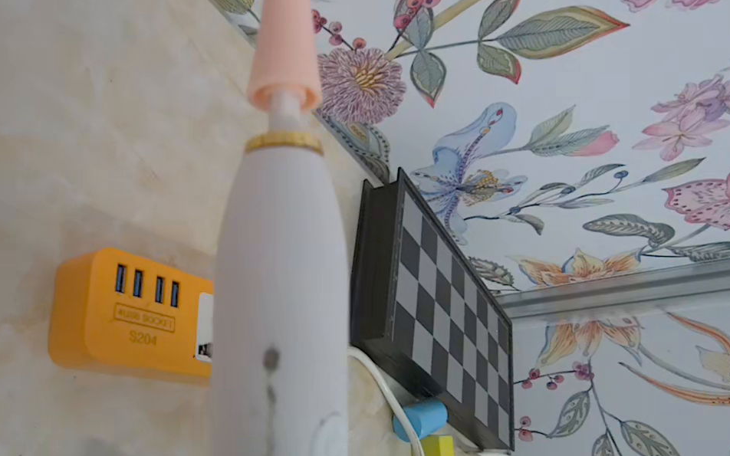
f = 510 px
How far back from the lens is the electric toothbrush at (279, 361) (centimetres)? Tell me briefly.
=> The z-distance from the camera to the electric toothbrush at (279, 361) is 6.8 cm.
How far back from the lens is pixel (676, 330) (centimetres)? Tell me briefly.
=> The z-distance from the camera to pixel (676, 330) is 72.8 cm.
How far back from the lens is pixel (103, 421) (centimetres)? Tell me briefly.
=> The z-distance from the camera to pixel (103, 421) is 22.0 cm.
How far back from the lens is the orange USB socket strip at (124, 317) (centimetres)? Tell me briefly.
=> The z-distance from the camera to the orange USB socket strip at (124, 317) is 21.1 cm.
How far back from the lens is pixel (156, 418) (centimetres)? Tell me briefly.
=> The z-distance from the camera to pixel (156, 418) is 24.7 cm.
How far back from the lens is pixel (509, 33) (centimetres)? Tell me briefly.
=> The z-distance from the camera to pixel (509, 33) is 43.2 cm.
